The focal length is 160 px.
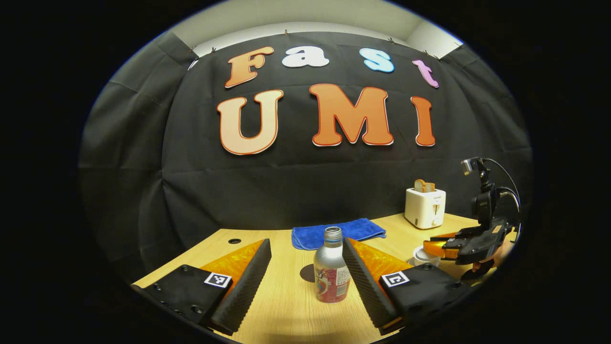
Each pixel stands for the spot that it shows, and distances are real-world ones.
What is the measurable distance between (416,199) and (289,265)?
1.577 feet

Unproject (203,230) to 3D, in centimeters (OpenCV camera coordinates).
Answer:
(-41.2, 25.6, 48.1)

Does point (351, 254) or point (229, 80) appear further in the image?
point (229, 80)

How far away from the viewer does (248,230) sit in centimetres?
50.0

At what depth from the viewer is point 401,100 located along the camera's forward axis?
0.480 meters

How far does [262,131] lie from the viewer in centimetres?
45.1

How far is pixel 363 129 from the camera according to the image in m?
0.470

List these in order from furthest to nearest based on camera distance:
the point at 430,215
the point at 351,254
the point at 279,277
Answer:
the point at 430,215
the point at 279,277
the point at 351,254

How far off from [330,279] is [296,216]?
1.089 feet

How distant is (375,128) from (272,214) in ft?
1.593

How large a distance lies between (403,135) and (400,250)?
0.472 m

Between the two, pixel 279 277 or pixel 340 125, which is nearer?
pixel 279 277

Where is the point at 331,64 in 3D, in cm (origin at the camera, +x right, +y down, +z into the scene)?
(10.9, -50.9, 46.1)

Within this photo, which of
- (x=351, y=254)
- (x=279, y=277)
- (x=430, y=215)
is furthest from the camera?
(x=430, y=215)

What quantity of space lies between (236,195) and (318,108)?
42.2 centimetres

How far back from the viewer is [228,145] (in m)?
0.453

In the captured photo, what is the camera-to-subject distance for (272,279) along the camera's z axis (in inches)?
9.81

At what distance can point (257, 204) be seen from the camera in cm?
47.9

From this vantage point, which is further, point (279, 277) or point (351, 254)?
point (279, 277)

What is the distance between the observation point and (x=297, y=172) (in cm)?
47.2

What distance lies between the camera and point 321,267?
17.9cm

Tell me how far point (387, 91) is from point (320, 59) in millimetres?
314

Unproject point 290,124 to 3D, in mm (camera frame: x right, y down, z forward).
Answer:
(-46, -175, 453)
